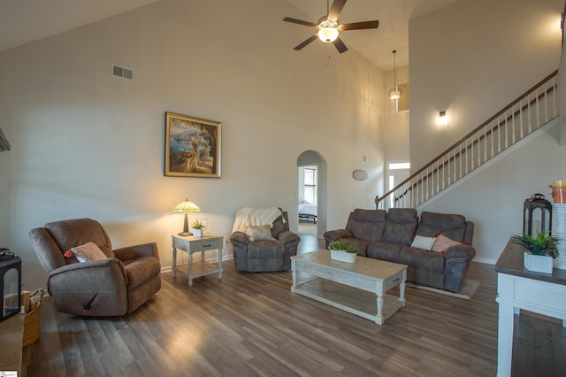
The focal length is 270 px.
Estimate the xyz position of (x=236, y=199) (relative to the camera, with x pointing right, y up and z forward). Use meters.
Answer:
(-0.90, -0.21, 5.31)

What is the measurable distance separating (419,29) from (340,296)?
6815 millimetres

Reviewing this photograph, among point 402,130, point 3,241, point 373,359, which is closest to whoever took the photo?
point 373,359

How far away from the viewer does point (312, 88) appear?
22.4 feet

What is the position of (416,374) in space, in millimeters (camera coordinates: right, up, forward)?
(958, -1340, 1969)

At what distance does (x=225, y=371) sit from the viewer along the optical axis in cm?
201

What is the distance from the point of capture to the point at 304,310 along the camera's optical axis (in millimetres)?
3021

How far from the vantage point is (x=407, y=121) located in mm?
9133

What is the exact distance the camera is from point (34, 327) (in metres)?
2.34

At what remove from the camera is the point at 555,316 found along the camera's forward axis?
153 centimetres

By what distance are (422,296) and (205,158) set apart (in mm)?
3886

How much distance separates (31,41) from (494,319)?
602cm

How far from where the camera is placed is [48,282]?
2.72m

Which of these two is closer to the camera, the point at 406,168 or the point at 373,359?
the point at 373,359

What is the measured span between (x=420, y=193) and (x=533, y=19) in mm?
3967

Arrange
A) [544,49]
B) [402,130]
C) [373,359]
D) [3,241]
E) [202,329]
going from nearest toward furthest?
[373,359] < [202,329] < [3,241] < [544,49] < [402,130]

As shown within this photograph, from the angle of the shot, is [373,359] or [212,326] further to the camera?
[212,326]

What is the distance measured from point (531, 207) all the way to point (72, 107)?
5.81 meters

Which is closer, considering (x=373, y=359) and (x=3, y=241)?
(x=373, y=359)

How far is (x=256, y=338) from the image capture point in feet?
8.04

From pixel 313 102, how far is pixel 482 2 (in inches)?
162

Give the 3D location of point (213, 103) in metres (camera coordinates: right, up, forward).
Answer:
(-1.25, 1.54, 4.94)

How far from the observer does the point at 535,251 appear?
1629 mm
